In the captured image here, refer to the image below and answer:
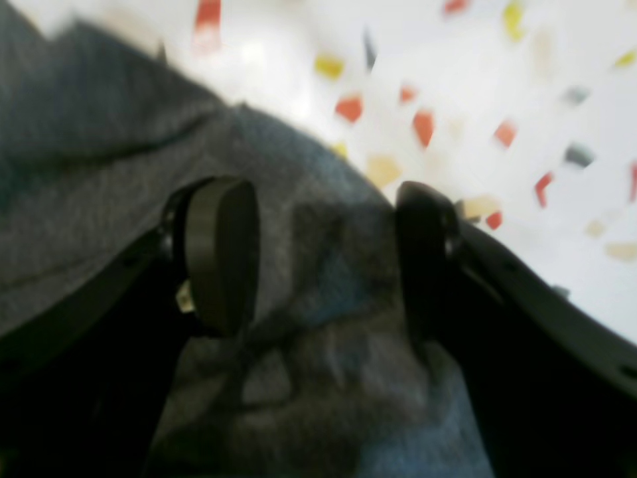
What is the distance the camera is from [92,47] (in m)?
0.11

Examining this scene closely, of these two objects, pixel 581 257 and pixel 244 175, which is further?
pixel 581 257

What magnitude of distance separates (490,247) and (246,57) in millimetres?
88

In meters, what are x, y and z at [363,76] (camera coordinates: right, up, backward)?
(0.014, 0.051, -0.114)

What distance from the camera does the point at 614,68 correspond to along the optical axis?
118 mm

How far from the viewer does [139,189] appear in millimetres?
103

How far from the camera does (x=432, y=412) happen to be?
0.11m

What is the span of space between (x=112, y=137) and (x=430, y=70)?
0.316ft

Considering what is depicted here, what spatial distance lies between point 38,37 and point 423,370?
0.15m

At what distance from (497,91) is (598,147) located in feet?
0.13

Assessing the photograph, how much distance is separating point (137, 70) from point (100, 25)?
0.064ft

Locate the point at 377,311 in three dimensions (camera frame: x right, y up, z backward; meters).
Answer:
(0.018, -0.022, -0.111)

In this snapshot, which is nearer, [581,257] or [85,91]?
[85,91]

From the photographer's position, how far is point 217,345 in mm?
109

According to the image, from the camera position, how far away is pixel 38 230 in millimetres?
103

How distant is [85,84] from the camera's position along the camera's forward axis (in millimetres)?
100

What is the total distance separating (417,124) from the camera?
0.12 m

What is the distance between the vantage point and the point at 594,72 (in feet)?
0.39

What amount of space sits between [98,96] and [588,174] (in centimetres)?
15.3

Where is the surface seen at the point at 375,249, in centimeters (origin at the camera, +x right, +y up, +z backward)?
(1.7, -0.3, -10.7)

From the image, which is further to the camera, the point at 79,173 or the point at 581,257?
the point at 581,257
